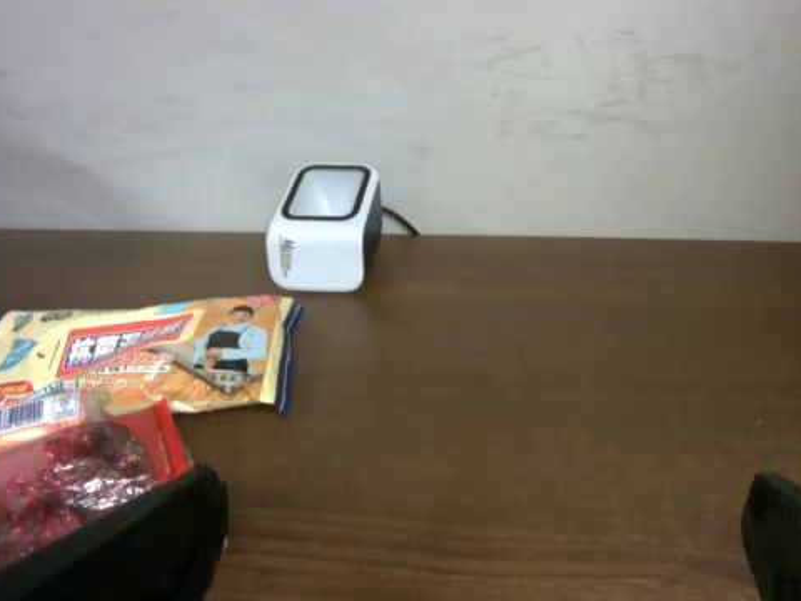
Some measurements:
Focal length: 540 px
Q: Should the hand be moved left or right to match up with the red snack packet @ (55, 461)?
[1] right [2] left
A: [2]
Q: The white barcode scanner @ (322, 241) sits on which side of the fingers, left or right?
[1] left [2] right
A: [1]
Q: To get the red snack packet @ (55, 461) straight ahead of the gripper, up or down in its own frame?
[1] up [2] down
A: [2]
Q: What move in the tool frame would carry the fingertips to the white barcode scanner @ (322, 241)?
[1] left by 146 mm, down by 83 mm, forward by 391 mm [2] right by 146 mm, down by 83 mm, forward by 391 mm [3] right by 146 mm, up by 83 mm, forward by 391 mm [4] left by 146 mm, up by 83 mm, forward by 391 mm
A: [1]
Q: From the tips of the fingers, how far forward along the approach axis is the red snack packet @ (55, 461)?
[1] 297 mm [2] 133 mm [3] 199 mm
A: [2]
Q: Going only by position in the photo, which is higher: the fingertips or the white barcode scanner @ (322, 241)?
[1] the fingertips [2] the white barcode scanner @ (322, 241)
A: [2]
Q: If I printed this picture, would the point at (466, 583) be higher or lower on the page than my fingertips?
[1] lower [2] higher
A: [1]
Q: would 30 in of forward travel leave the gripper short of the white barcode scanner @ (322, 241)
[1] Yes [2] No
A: [2]
